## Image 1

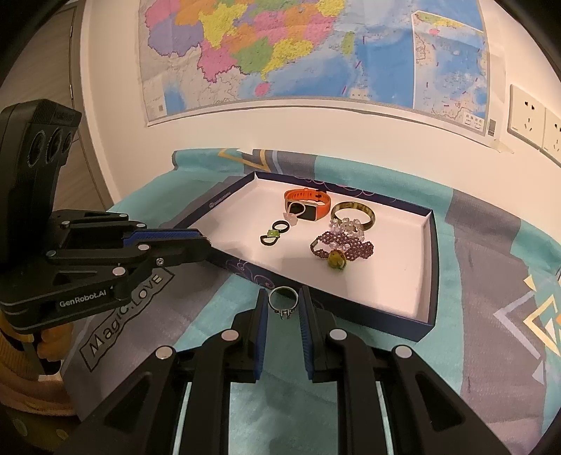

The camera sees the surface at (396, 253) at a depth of 232 millimeters.
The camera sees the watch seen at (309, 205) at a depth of 275 millimeters.
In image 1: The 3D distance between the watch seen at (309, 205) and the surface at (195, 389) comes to 251 millimeters.
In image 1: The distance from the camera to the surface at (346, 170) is 351 millimeters.
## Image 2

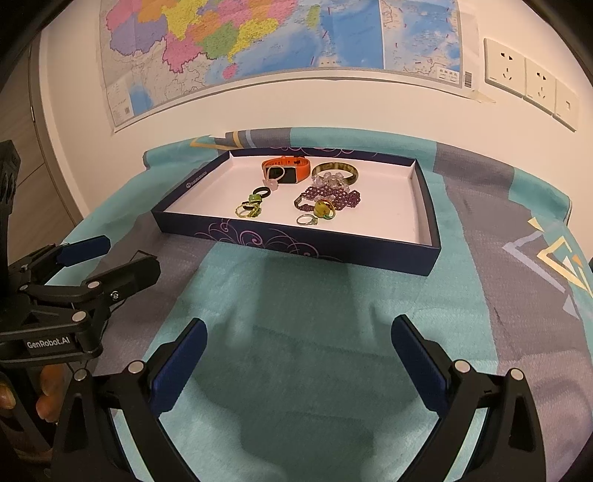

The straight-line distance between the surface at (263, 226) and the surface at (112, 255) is 219 millimeters.
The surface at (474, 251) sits 176 millimeters from the camera.
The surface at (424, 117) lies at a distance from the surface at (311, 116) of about 199 millimeters.
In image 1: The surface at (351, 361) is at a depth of 62 millimeters.
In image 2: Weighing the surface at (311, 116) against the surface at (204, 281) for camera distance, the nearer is the surface at (204, 281).
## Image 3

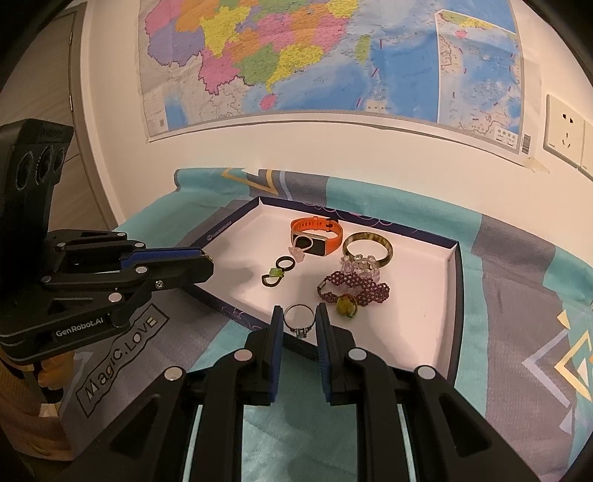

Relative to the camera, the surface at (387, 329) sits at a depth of 189 millimeters.
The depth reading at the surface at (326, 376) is 74 millimeters.
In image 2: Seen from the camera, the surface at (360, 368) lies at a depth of 122 millimeters.
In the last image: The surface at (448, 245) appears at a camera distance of 237 millimeters.
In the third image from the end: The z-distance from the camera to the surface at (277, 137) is 398 millimeters.
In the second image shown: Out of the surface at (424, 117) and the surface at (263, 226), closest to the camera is the surface at (263, 226).
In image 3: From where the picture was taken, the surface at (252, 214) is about 345 millimeters away.
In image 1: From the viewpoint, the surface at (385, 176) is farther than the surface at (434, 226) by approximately 103 millimeters.
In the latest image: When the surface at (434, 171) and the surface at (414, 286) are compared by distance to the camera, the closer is the surface at (414, 286).
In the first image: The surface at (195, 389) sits 49 millimeters from the camera.
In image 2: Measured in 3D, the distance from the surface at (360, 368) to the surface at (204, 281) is 142 millimeters.
